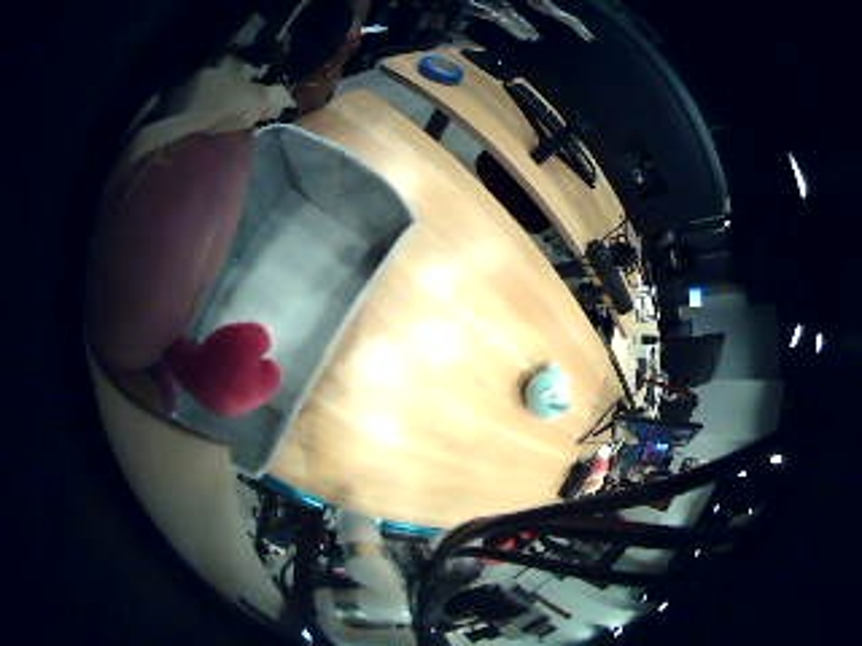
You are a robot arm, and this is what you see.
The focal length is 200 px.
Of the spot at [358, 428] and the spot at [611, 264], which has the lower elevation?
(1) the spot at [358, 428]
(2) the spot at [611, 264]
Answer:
1
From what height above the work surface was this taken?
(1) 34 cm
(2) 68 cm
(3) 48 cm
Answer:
1
